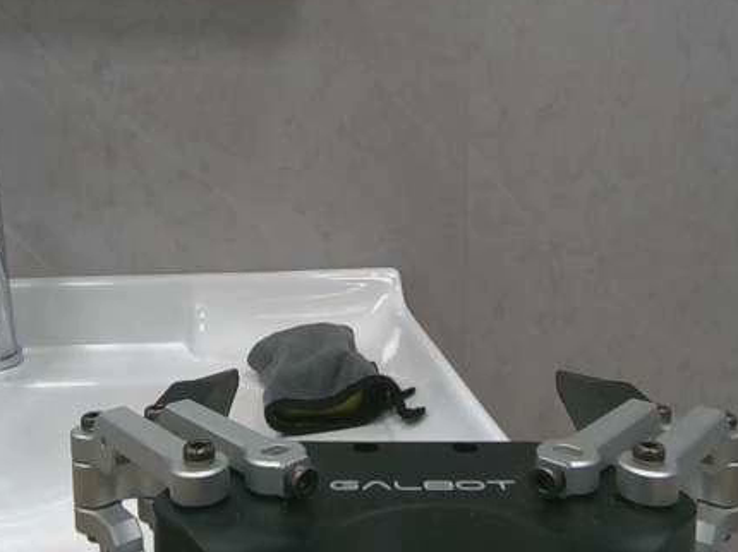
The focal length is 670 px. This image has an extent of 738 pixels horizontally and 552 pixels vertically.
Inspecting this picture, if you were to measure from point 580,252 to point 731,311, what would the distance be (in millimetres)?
217

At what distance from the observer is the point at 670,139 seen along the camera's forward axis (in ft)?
2.54

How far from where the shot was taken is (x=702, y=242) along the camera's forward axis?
809mm

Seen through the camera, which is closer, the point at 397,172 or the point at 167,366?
the point at 167,366

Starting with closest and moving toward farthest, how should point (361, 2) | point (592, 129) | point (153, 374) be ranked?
1. point (153, 374)
2. point (361, 2)
3. point (592, 129)

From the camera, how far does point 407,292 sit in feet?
2.51

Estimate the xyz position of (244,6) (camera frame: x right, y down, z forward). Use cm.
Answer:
(-12.9, -27.9, 67.3)

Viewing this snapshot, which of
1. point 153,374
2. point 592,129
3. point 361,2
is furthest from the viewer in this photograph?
point 592,129

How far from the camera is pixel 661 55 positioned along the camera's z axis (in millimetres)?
753

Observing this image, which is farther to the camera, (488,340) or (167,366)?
(488,340)

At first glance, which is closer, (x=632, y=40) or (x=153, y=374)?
(x=153, y=374)

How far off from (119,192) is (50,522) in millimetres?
317

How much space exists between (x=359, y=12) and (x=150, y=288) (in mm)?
364

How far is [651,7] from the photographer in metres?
0.74

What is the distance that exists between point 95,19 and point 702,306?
764 millimetres

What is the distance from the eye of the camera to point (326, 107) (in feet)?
2.33

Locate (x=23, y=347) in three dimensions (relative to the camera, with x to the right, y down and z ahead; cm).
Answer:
(-34.8, 7.1, 67.7)

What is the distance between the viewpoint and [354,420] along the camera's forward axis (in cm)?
50.9

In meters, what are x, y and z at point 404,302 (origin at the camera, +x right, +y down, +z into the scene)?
(0.036, 0.027, 0.696)

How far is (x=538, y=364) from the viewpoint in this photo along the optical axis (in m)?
0.81

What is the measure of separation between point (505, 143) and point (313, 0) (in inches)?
10.27

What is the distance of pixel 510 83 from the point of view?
2.408 feet

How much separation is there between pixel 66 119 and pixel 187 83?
128 millimetres
